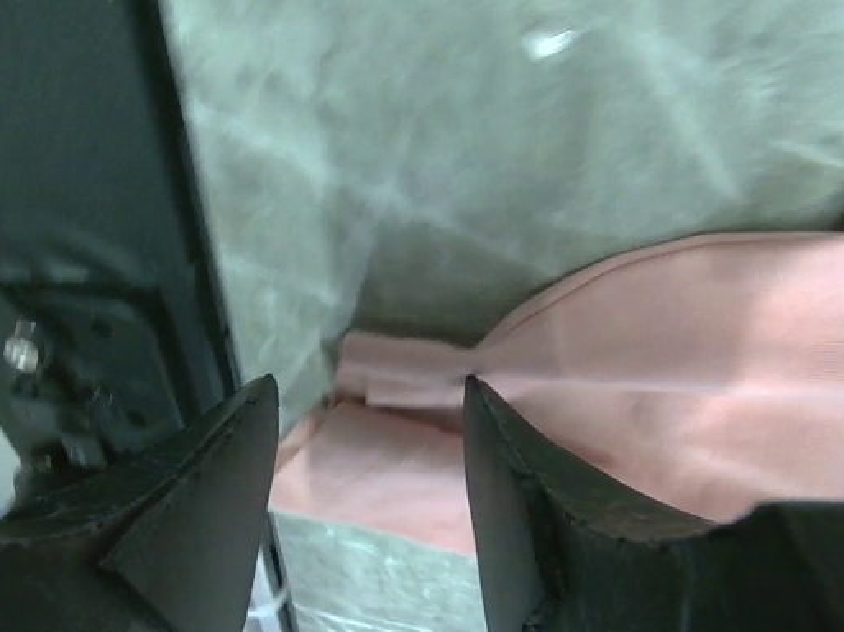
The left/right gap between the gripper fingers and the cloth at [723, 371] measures 0.086 metres to the right.
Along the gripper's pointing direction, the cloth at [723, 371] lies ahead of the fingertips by 0.008 metres.
